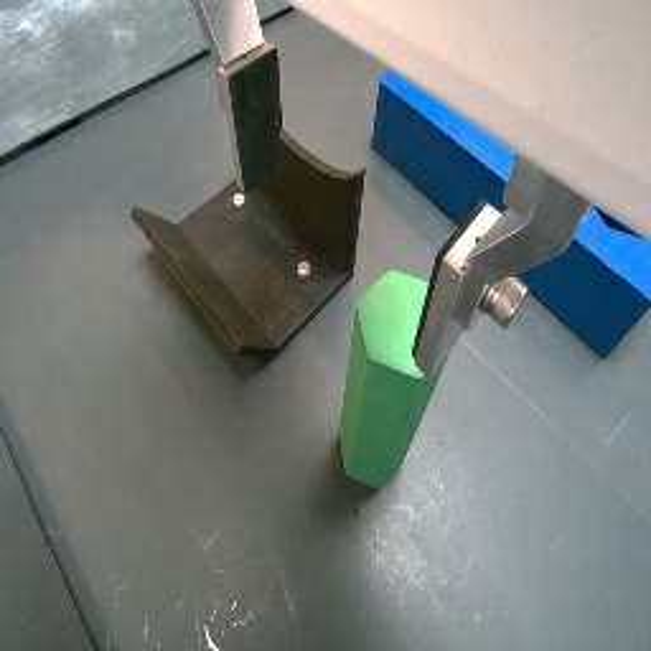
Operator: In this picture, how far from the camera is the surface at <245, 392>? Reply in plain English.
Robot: Close to 253 millimetres.
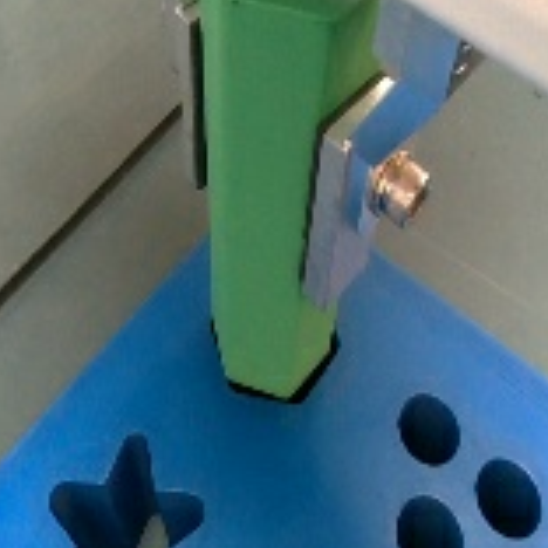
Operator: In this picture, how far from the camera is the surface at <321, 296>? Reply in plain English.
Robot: Close to 144 millimetres.
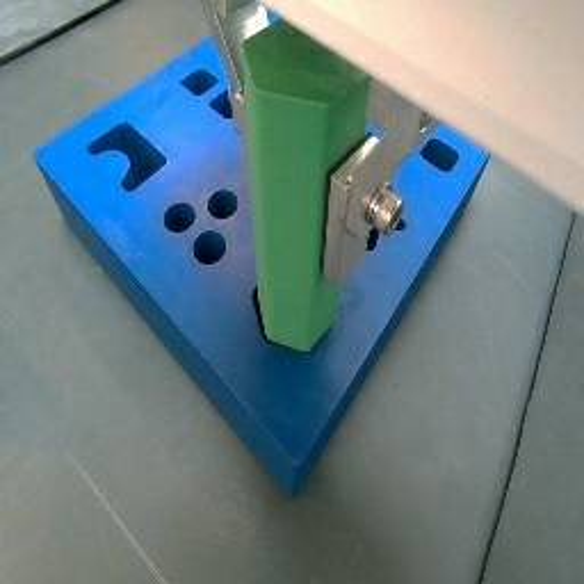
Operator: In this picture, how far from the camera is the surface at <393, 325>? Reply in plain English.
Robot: Close to 210 millimetres.
